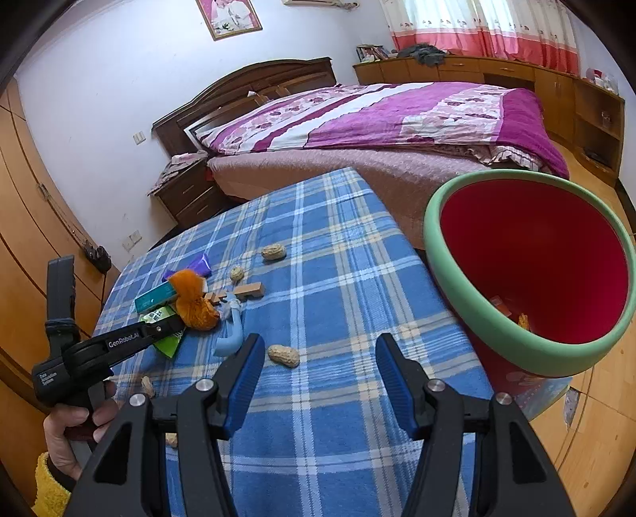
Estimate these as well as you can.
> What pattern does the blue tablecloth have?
A plaid pattern
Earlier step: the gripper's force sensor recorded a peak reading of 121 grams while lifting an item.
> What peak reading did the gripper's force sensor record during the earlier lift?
The force sensor recorded a peak reading of 121 grams.
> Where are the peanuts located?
The peanuts are on the table covered with a cloth.
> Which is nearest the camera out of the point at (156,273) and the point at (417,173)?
the point at (156,273)
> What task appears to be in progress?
Clearing small items off the table
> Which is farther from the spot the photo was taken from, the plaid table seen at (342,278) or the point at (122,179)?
the point at (122,179)
